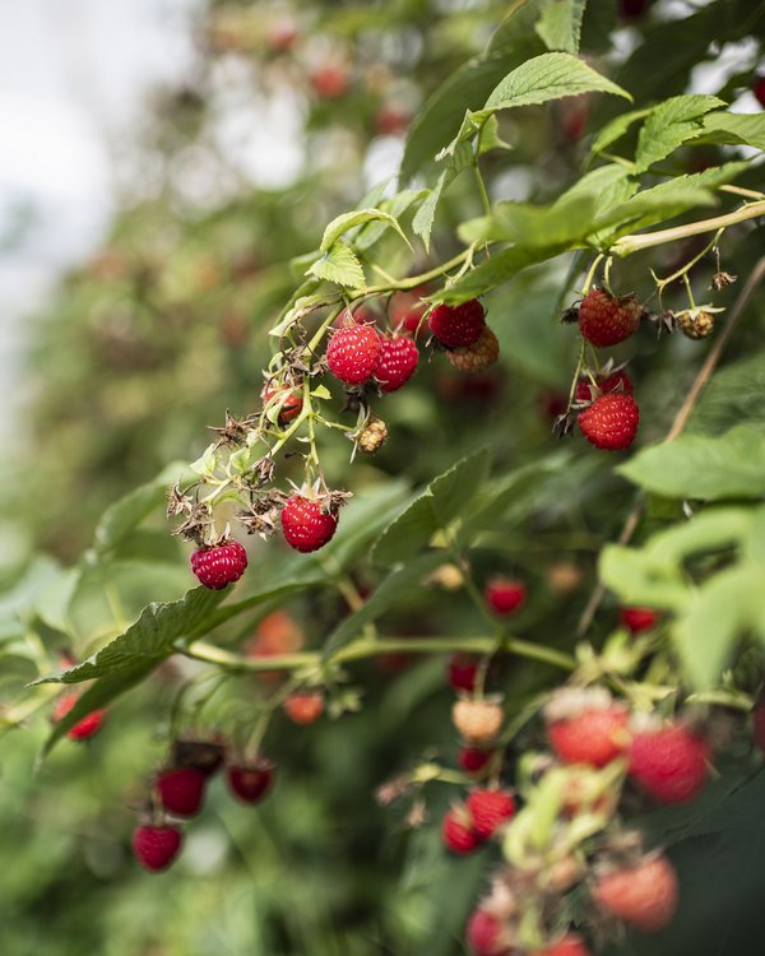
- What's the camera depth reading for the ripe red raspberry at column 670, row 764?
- About 379 millimetres.
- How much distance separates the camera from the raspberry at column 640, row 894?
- About 369 millimetres.
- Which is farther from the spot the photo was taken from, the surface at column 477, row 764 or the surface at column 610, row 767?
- The surface at column 477, row 764.
